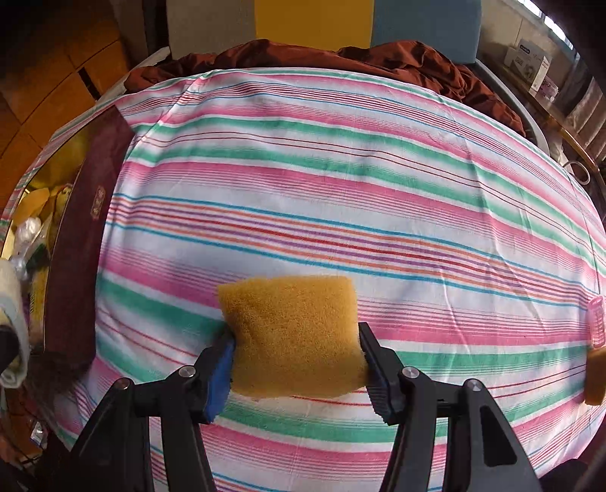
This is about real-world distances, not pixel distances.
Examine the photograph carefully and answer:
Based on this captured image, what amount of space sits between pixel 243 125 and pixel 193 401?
0.22m

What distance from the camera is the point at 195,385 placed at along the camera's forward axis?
69 millimetres

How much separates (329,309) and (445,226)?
12.3cm

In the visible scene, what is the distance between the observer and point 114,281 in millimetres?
137

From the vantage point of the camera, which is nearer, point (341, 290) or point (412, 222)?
point (341, 290)

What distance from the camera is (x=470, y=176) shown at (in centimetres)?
16.8

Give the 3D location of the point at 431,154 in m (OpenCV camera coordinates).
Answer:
(0.126, -0.104, 0.176)

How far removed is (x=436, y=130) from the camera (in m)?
0.19

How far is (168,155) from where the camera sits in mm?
184

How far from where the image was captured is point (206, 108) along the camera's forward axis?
0.679ft

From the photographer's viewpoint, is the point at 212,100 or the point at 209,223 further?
the point at 212,100

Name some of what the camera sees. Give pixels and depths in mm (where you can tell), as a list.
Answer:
- yellow sponge [293,333]: 92 mm
- striped bedsheet [341,189]: 162 mm
- pink clip [598,322]

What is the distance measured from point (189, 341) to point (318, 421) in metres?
0.09

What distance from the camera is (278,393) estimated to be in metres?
0.09

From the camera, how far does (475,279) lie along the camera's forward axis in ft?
0.44

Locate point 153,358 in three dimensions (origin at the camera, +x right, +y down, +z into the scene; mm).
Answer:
(-92, 60, 120)

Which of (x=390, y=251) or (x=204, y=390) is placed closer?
(x=204, y=390)

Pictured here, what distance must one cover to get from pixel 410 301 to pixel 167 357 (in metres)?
0.16
